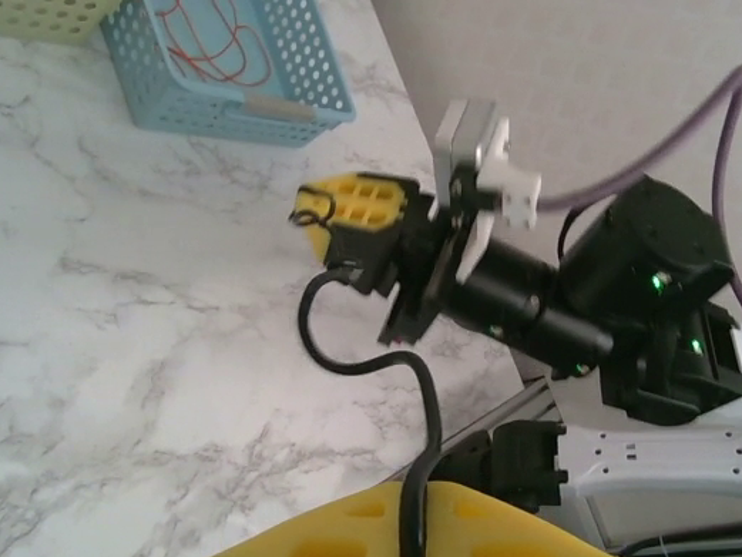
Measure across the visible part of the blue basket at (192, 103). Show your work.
Physical size: about 21.6 cm
Edge pixels: (117, 73), (341, 73)
Size in the image = 341 - 117 = 224 px
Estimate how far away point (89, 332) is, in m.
0.397
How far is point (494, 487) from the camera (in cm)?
54.2
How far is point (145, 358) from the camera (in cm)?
42.2
